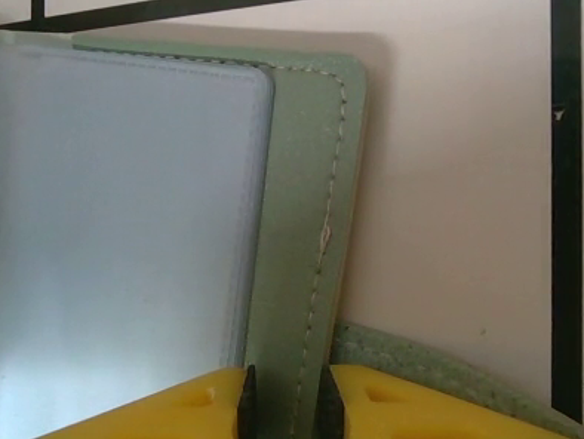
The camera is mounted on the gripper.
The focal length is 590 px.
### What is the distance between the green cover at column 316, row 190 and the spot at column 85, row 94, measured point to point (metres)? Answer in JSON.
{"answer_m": 0.047}

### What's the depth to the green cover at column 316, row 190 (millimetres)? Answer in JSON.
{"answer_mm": 91}

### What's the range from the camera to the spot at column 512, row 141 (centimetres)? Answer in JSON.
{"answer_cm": 8.3}

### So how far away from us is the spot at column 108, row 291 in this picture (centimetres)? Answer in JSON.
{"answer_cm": 10.5}

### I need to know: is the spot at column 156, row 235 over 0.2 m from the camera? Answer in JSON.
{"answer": false}

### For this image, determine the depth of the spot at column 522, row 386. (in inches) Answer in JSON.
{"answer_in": 3.3}

